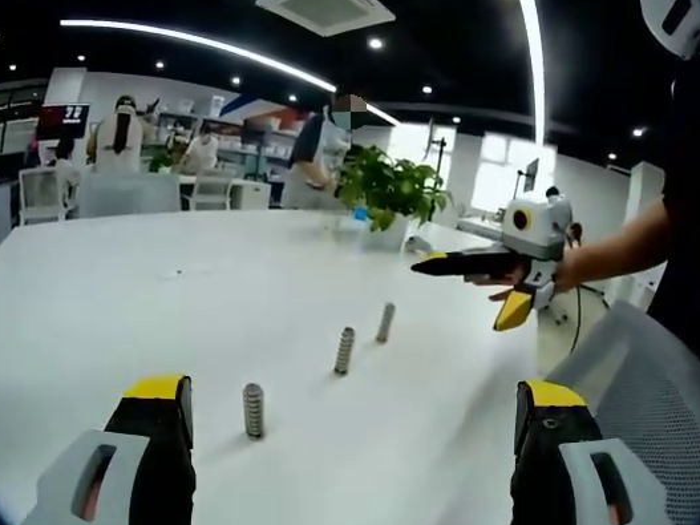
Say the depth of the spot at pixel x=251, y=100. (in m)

4.586 m from the camera.

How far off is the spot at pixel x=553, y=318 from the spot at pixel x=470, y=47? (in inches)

About 133.1 in, straight-line.

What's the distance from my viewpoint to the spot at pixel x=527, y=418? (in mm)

Close to 73 mm.

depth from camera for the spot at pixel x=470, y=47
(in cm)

Somewhere near 241.1 cm.

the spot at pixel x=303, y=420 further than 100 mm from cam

yes

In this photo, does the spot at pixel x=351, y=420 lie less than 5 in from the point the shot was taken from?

no

